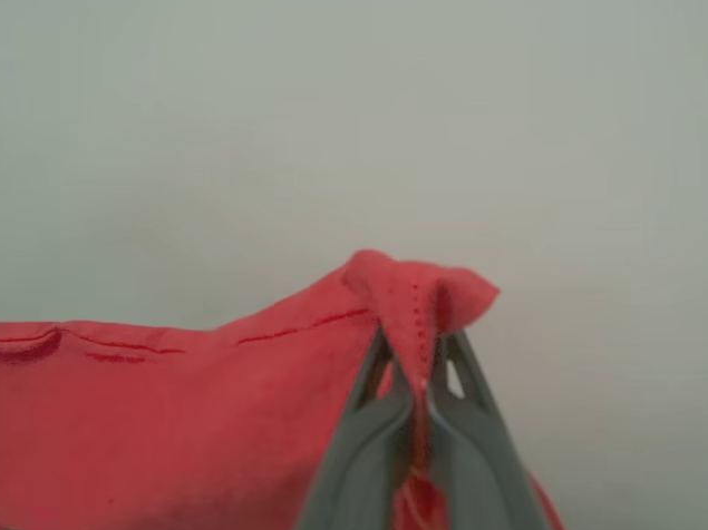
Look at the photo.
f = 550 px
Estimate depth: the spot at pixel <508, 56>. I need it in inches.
The spot at pixel <508, 56> has a depth from the camera of 10.1 inches.
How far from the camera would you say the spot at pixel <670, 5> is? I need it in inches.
In camera coordinates, the spot at pixel <670, 5> has a depth of 8.7 inches.
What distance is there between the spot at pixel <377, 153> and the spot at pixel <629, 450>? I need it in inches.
The distance of the spot at pixel <377, 153> from the spot at pixel <629, 450> is about 9.5 inches.
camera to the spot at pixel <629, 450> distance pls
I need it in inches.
The estimated depth of the spot at pixel <629, 450> from the camera is 12.7 inches.
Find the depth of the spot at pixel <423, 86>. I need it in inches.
In this image, the depth of the spot at pixel <423, 86> is roughly 11.1 inches.
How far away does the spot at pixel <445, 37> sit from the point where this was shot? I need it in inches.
The distance from the camera to the spot at pixel <445, 37> is 10.5 inches.
